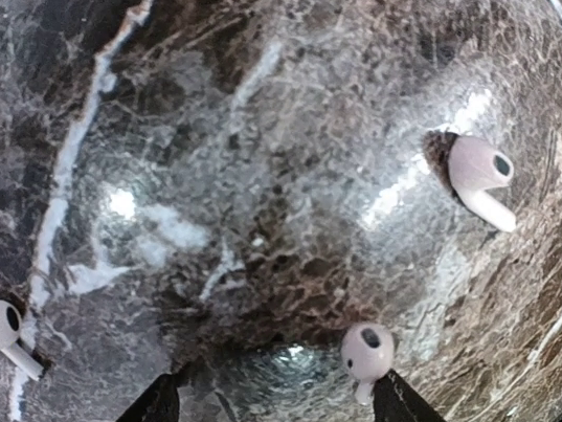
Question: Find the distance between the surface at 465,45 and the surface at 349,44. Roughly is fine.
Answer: 32 mm.

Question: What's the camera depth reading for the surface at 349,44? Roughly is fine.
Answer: 75 mm.

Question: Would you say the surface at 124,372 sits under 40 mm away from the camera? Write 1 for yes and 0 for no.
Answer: 0

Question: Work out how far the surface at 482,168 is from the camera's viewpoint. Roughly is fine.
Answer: 70 mm.

